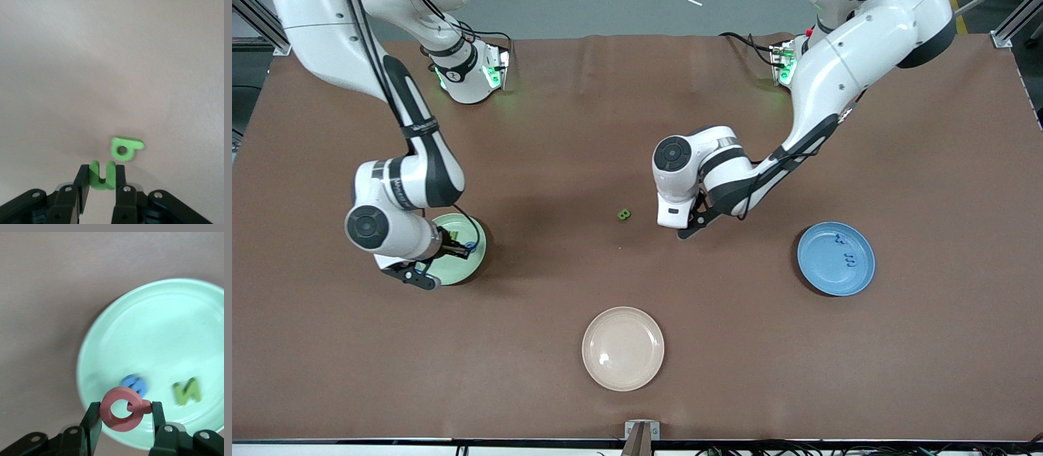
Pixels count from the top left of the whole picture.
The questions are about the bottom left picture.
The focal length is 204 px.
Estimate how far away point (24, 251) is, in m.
0.189
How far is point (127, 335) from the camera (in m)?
0.220
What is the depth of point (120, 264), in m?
0.202
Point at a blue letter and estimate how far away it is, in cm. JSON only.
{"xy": [133, 381], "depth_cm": 23.0}
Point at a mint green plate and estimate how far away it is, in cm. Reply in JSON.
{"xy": [180, 332], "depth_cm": 22.6}
